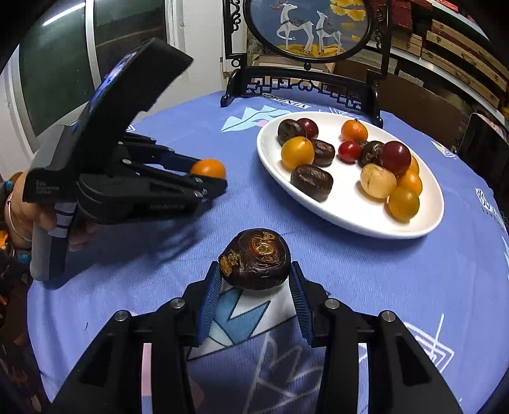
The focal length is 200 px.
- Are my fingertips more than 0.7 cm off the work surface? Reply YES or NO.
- YES
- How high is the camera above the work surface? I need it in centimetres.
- 14.0 cm
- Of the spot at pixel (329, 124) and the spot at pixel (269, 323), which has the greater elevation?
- the spot at pixel (329, 124)
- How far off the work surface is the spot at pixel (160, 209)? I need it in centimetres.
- 6.0 cm
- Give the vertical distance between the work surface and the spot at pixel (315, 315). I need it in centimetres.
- 6.0 cm
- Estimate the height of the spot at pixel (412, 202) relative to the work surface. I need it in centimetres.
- 3.6 cm
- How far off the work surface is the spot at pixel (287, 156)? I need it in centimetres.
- 2.9 cm
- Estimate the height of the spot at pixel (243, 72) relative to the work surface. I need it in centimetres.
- 7.2 cm
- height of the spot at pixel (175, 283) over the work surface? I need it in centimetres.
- 0.0 cm
